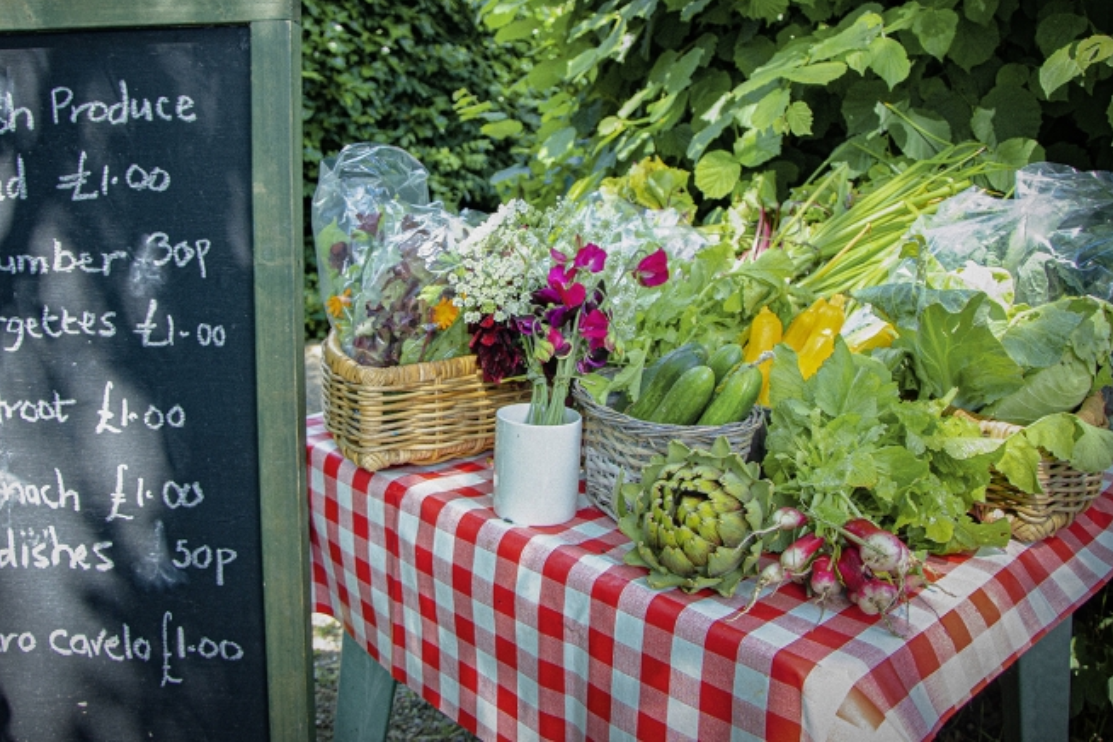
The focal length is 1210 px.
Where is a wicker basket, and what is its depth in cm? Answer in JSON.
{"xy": [410, 409], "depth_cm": 151.3}
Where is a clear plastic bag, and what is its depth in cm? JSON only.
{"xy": [387, 259], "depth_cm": 157.2}
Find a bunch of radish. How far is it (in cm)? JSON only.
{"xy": [844, 564], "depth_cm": 120.0}
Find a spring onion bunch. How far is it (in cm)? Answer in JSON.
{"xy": [868, 220], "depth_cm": 175.4}
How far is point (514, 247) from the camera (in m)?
1.435
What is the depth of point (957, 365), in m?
1.363
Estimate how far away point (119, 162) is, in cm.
142.4
